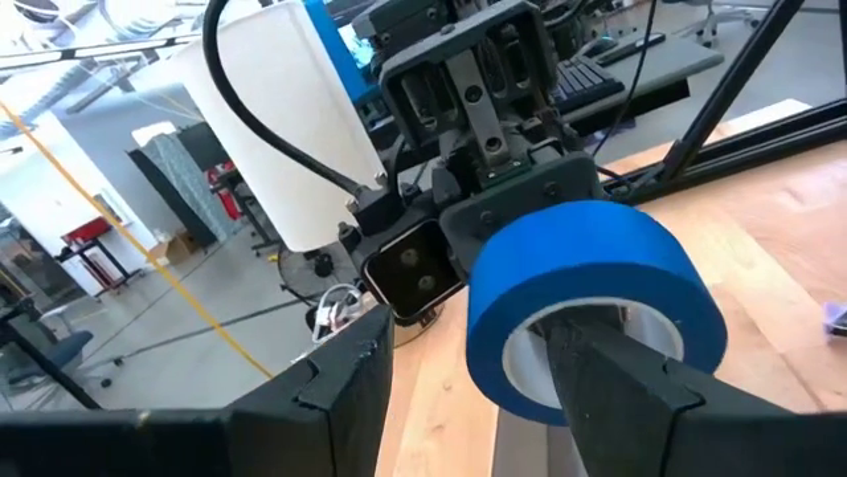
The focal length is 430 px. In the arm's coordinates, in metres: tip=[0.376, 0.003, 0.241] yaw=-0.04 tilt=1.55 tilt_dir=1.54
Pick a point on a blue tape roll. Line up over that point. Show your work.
Blue tape roll: pixel (586, 252)
Spot straight below the gripper: (466, 318)
Error right in the picture ≈ 0.031 m
Error up in the picture ≈ -0.012 m (measured in the arm's xy plane; from this camera angle, the point appears above the landing spot)
Picture right, in the arm's axes = (cos(yaw), sin(yaw)) = (cos(-0.04), sin(-0.04)) = (0.999, -0.040)
Picture up, in the arm's axes = (-sin(yaw), cos(yaw)) = (0.040, 0.999)
Move = error right · picture right + error up · picture up = 0.031 · (0.999, -0.040) + (-0.012) · (0.040, 0.999) = (0.030, -0.013) m
Target = tip + move = (0.376, 0.003) + (0.030, -0.013) = (0.406, -0.010) m
Distance to move = √(0.030² + (-0.013)²) = 0.033 m
Already lined up (within 0.02 m)? 0.033 ≥ 0.02, so no
